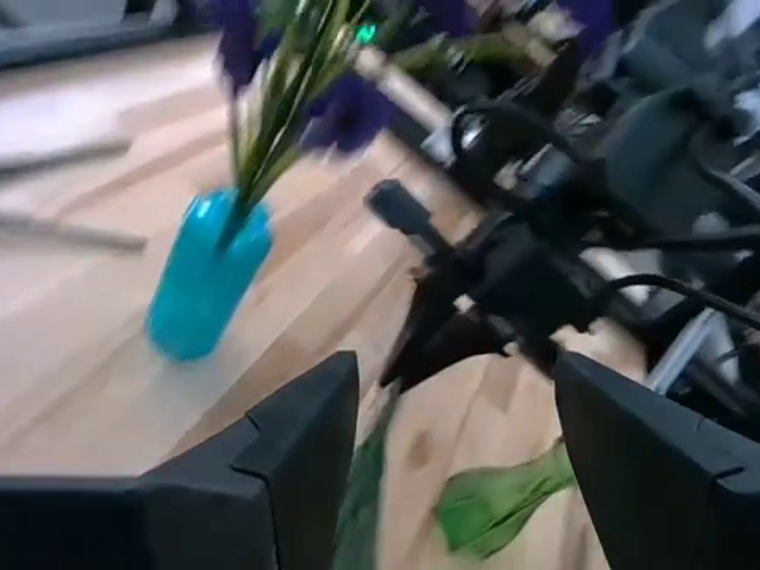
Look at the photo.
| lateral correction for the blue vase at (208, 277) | left |
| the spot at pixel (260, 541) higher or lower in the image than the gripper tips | lower |
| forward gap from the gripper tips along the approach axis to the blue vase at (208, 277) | 198 millimeters |
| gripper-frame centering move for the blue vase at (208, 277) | left 138 millimeters, down 44 millimeters |
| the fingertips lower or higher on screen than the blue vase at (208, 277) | lower |
